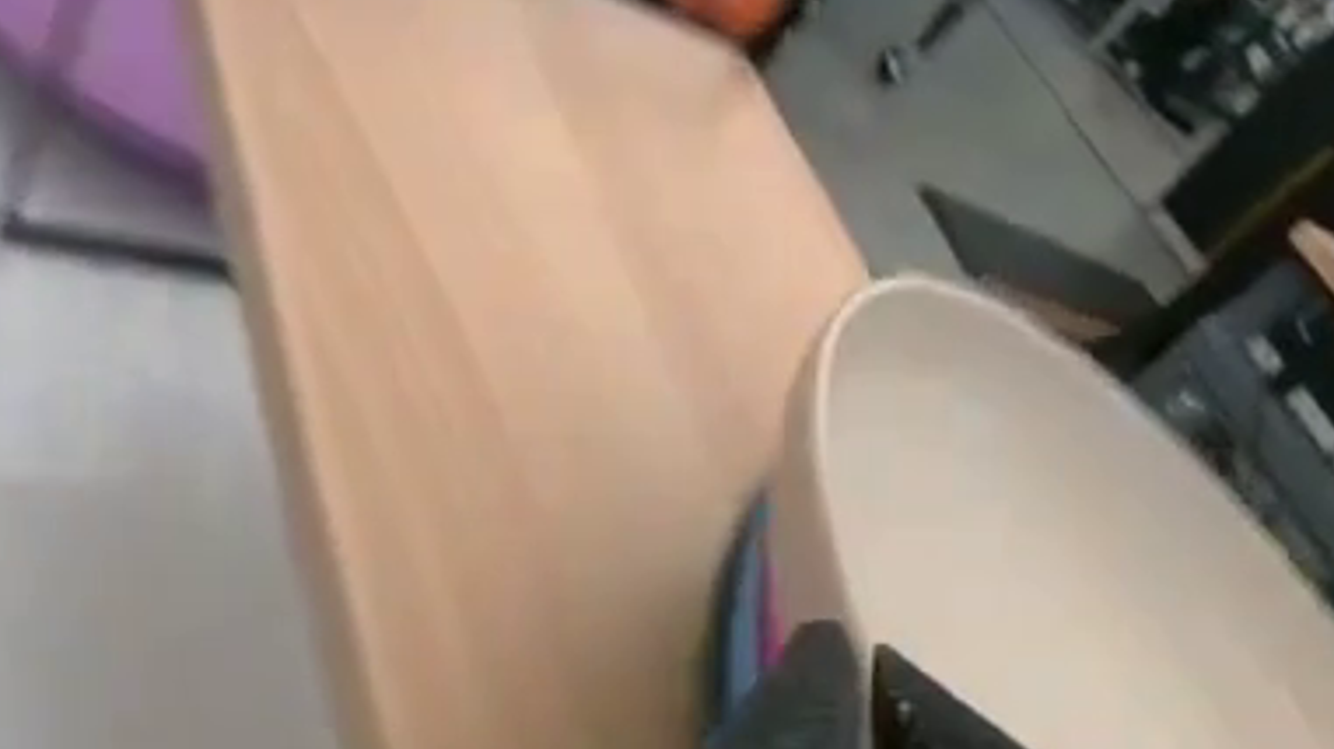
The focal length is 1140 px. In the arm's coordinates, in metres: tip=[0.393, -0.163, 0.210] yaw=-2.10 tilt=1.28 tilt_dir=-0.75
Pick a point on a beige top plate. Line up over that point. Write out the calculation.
Beige top plate: pixel (1013, 533)
Where the gripper would land: below the picture
Error right in the picture ≈ 0.087 m
Error up in the picture ≈ 0.099 m
Picture right, in the arm's axes = (cos(yaw), sin(yaw)) = (cos(-2.10), sin(-2.10)) = (-0.505, -0.863)
Picture up, in the arm's axes = (-sin(yaw), cos(yaw)) = (0.863, -0.505)
Move = error right * picture right + error up * picture up = 0.087 * (-0.505, -0.863) + 0.099 * (0.863, -0.505) = (0.042, -0.125) m
New position = tip + move = (0.393, -0.163) + (0.042, -0.125) = (0.435, -0.288) m
Distance to move = sqrt(0.042^2 + (-0.125)^2) = 0.132 m
Lined up already (within 0.02 m)? 0.132 >= 0.02, so no
